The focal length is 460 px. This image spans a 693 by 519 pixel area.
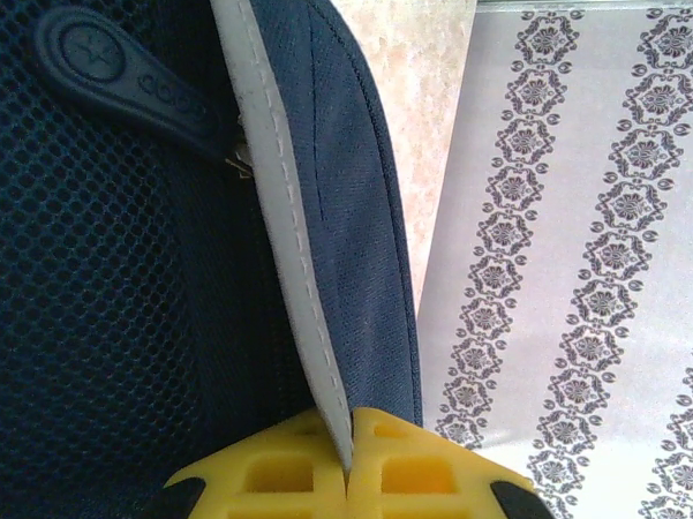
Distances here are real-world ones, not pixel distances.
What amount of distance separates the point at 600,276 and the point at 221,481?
1.927ft

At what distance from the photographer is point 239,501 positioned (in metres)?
0.06

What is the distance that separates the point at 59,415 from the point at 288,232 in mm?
51

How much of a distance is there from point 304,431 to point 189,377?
2.6 cm

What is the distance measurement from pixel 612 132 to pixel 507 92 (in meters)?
0.13

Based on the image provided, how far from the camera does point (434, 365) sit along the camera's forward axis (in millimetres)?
666

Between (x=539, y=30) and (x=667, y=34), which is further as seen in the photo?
(x=539, y=30)

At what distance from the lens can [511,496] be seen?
0.196 ft

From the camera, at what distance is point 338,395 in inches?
2.69

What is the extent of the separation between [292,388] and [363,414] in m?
0.02

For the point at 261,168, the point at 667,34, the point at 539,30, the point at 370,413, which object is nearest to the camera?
the point at 261,168

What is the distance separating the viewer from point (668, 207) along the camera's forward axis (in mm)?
509

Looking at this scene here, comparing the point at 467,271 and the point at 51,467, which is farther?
the point at 467,271

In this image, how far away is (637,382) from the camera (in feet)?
1.78

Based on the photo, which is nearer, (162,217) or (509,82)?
(162,217)

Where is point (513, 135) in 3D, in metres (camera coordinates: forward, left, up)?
(0.581, -0.214, 0.158)

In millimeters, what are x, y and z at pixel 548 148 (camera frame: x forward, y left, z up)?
(563, -251, 138)

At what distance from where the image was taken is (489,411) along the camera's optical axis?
635mm

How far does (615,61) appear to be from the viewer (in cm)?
51.9

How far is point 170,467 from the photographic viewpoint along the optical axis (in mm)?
84

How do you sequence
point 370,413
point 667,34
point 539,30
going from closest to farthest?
1. point 370,413
2. point 667,34
3. point 539,30

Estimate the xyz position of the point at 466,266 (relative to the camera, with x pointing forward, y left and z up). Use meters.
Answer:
(0.628, -0.166, -0.010)

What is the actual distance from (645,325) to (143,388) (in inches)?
23.59
